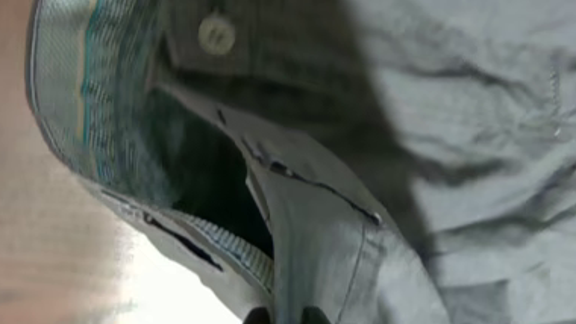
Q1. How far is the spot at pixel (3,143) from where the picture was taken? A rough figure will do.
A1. 22 centimeters.

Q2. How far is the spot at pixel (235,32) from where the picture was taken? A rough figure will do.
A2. 22 centimeters.

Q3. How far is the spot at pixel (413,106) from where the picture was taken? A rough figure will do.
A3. 25 centimeters.

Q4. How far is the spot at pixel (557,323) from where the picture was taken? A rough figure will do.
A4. 32 centimeters.

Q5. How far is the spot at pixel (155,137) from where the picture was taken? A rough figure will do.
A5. 22 centimeters.

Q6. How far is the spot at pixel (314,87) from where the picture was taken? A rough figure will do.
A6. 24 centimeters.

